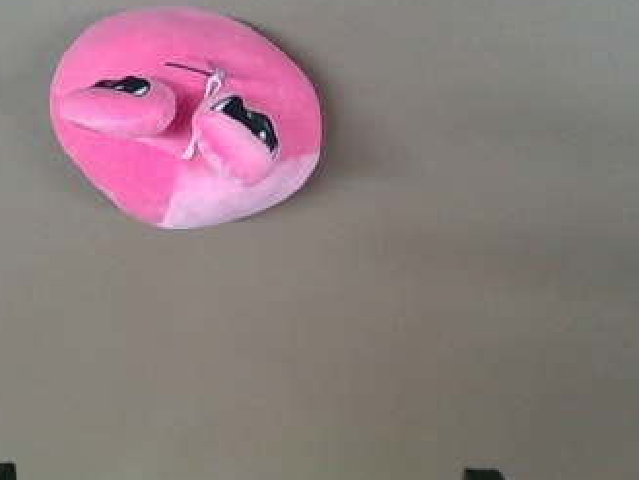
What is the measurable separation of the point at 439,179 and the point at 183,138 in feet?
0.76

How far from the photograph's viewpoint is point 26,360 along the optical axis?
2.150ft

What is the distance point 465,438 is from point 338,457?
0.369ft

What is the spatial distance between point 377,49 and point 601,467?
0.41 meters

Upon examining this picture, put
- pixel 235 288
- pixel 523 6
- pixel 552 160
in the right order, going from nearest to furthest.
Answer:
1. pixel 523 6
2. pixel 552 160
3. pixel 235 288

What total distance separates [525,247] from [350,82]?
191 mm

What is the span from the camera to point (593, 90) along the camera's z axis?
0.57 metres

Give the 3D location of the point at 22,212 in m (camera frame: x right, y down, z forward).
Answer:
(-0.246, -0.022, 0.611)

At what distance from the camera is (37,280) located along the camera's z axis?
0.63 metres

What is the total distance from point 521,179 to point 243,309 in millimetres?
248

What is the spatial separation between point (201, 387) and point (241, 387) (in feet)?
0.12

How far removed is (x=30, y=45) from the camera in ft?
1.86

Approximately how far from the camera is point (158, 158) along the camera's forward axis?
0.45m

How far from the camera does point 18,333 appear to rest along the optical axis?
2.123 ft

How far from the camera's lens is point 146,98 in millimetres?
406

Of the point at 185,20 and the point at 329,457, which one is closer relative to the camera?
the point at 185,20

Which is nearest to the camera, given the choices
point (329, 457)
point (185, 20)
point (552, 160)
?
point (185, 20)

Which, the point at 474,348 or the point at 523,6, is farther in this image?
the point at 474,348

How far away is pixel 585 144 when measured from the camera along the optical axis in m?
0.58

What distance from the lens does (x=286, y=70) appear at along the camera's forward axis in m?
0.51

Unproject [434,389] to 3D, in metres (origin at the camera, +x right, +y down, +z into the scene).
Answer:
(0.097, 0.128, 0.649)

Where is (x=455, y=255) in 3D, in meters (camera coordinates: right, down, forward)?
(0.108, 0.012, 0.610)

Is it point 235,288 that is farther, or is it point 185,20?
point 235,288
